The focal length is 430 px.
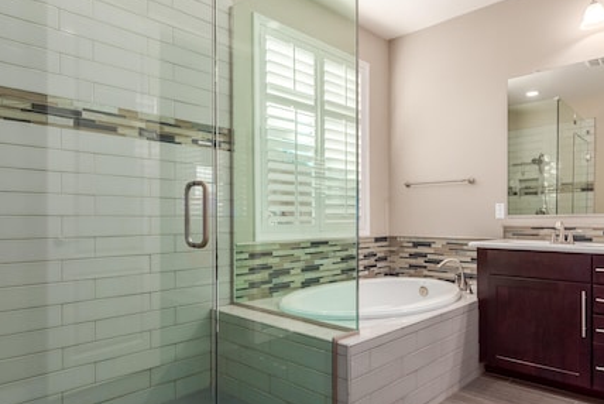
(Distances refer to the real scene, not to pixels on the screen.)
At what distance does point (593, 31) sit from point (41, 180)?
10.3ft

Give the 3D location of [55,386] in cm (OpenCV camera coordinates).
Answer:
(-99, 75, 183)

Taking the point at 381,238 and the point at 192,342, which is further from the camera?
the point at 381,238

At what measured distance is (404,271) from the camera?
141 inches

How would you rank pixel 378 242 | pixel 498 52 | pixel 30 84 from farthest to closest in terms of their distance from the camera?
pixel 378 242 → pixel 498 52 → pixel 30 84

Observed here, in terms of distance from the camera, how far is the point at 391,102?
12.3 ft

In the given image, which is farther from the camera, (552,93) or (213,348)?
(552,93)

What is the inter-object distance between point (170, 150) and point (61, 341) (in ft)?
3.15

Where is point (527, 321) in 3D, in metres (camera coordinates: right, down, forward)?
(1.32, 0.70, 2.37)

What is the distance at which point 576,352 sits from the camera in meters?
2.15

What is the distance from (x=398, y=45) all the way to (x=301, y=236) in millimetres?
2255

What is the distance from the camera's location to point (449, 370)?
91.7 inches

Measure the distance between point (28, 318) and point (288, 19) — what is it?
1.90 meters

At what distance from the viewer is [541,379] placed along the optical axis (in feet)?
7.73

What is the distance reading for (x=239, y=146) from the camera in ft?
7.39

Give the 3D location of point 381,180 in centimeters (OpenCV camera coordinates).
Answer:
(70, -19, 368)

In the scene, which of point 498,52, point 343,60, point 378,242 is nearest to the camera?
point 343,60

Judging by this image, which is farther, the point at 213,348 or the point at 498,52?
the point at 498,52

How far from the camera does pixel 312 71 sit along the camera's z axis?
8.02 feet

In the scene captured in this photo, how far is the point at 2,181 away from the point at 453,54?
9.77 ft

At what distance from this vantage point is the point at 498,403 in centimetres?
219

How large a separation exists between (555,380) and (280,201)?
6.04 feet

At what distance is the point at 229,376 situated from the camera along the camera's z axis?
192 centimetres
